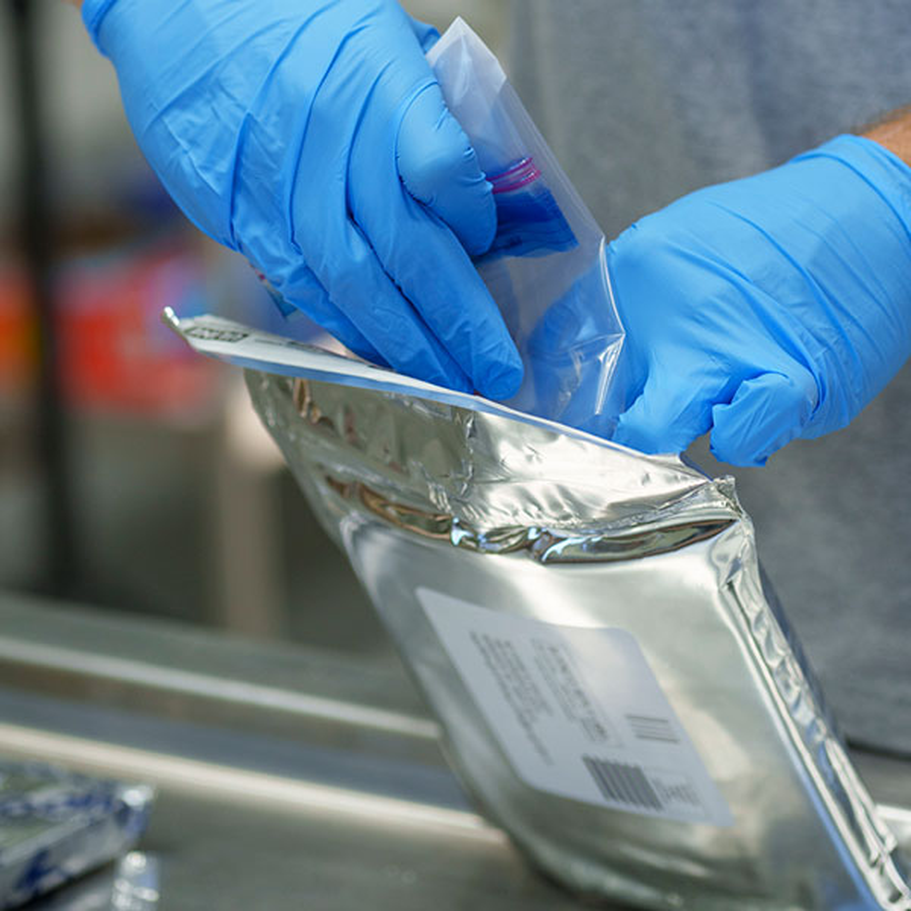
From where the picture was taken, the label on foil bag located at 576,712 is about 584 millimetres away.
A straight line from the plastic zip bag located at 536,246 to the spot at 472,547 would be 111 millimetres long.
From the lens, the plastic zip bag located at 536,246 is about 605 millimetres away.
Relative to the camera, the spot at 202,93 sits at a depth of 643 millimetres.
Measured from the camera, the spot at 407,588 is 601 millimetres away.
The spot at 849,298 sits 636 millimetres from the camera.
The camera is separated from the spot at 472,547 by 568 millimetres.
